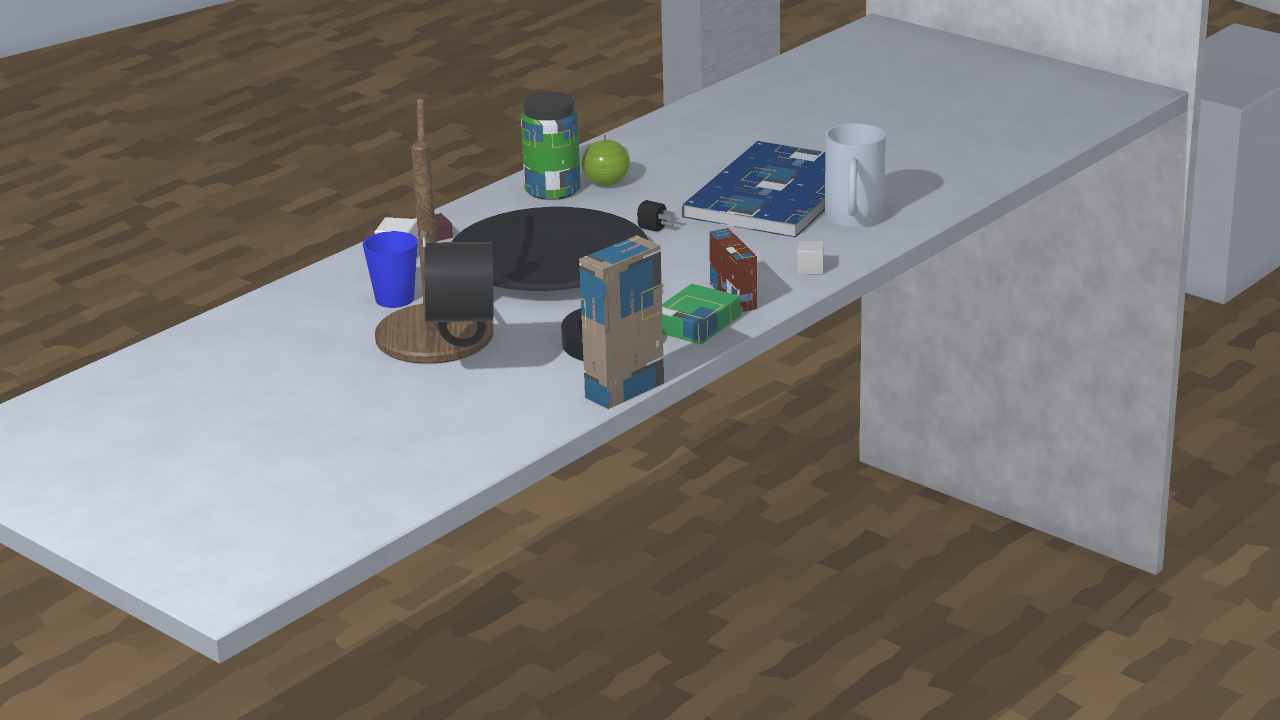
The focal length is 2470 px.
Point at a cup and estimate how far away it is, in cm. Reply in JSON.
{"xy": [392, 267], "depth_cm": 295.3}
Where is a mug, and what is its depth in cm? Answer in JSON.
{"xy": [854, 174], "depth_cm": 309.5}
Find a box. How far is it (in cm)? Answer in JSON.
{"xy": [733, 267], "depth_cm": 293.1}
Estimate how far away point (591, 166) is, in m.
3.27
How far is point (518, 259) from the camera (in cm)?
309.0
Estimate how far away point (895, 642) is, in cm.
376.3
